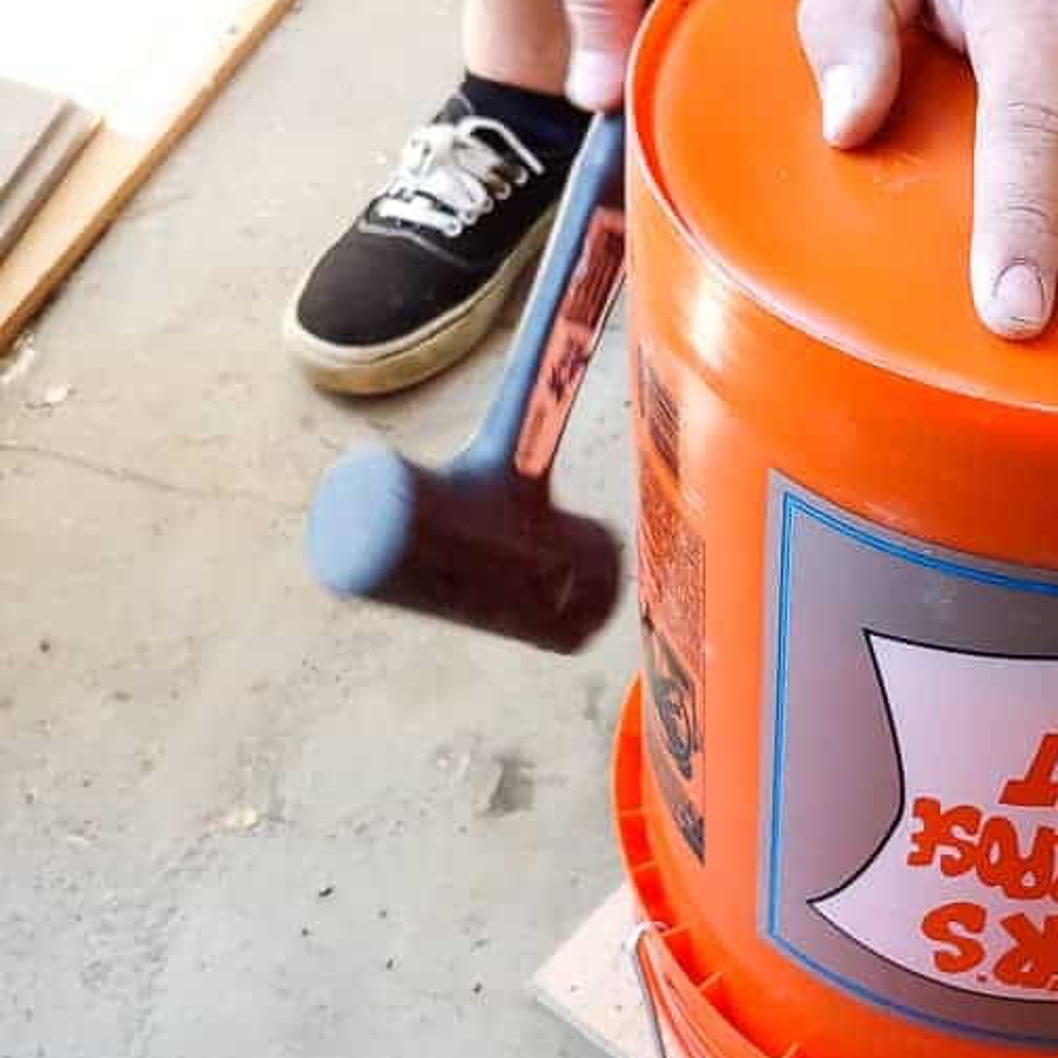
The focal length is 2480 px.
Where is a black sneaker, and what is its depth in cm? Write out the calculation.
Pixel: (427, 257)
Edge pixels: (320, 385), (580, 118)
Size in the image = √((580 - 320)² + (385 - 118)²) = 373 px
True size ≈ 19.2 cm
Distance from the camera = focal length × true size / size in the image = 2480 × 19.2 / 373 = 127.7 cm
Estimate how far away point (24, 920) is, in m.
1.03
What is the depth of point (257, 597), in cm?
115.3
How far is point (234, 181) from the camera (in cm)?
137.6
